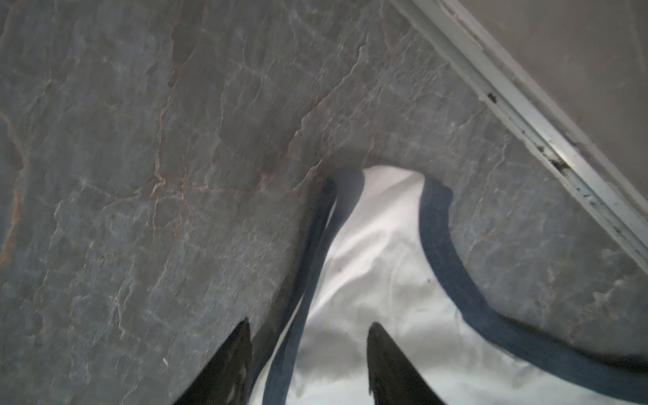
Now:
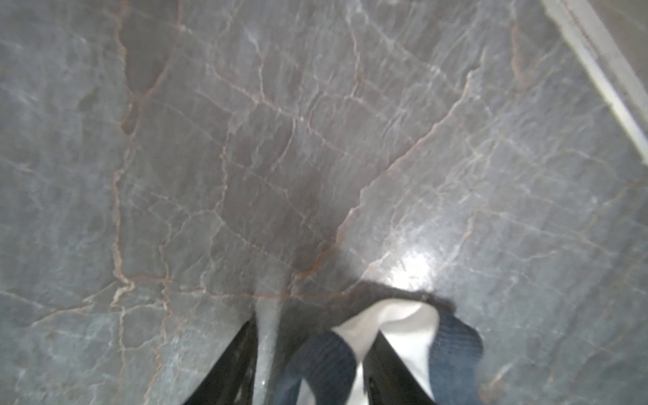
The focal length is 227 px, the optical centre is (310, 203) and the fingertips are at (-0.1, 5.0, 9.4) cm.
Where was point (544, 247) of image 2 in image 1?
[425, 158]
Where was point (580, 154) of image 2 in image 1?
[436, 94]
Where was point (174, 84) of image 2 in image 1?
[197, 59]
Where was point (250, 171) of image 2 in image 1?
[236, 108]
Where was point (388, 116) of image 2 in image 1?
[315, 74]
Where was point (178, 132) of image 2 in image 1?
[198, 85]
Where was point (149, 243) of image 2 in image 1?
[176, 153]
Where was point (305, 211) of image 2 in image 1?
[268, 132]
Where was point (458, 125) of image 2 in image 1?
[357, 78]
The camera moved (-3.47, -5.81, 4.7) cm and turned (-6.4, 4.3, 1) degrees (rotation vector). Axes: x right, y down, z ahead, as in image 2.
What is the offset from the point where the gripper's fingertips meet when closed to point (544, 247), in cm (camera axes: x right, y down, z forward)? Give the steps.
Same point in image 1: (425, 158)
Lens distortion: small
Without the rotation = (425, 158) rotated by (6.4, -4.3, -1) degrees = (406, 131)
Disparity in x = 406 − 544 = -138 px
Pixels from centre = 406 − 310 = 96 px
Depth = (focal length × move right − pixels from centre × move ahead) / disparity = (227 × (-3.47) − 96 × 4.7) / (-138) = (-787.69 − 451.2) / (-138) = -1238.89 / (-138) = 9.0 cm
Right of the camera = (x − centre x) × depth / focal length = (544 − 310) × 9.0 / 227 = 9.3 cm
Down from the camera = (y − centre y) × depth / focal length = (247 − 203) × 9.0 / 227 = 1.7 cm
Offset = (right, down, depth) − fingertips = (9.3, 1.7, 9.0) − (-0.1, 5.0, 9.4) = (9.4, -3.3, -0.4) cm
Would the fingertips close on that exact spot? no
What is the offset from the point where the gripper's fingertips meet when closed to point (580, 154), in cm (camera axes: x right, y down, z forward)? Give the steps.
Same point in image 1: (436, 94)
Lens distortion: small
Without the rotation = (436, 94) rotated by (6.4, -4.3, -1) degrees = (419, 64)
Disparity in x = 419 − 580 = -161 px
Pixels from centre = 419 − 310 = 109 px
Depth = (focal length × move right − pixels from centre × move ahead) / disparity = (227 × (-3.47) − 109 × 4.7) / (-161) = (-787.69 − 512.3) / (-161) = -1299.99 / (-161) = 8.1 cm
Right of the camera = (x − centre x) × depth / focal length = (580 − 310) × 8.1 / 227 = 9.6 cm
Down from the camera = (y − centre y) × depth / focal length = (154 − 203) × 8.1 / 227 = -1.7 cm
Offset = (right, down, depth) − fingertips = (9.6, -1.7, 8.1) − (-0.1, 5.0, 9.4) = (9.7, -6.7, -1.3) cm
Would the fingertips close on that exact spot? no
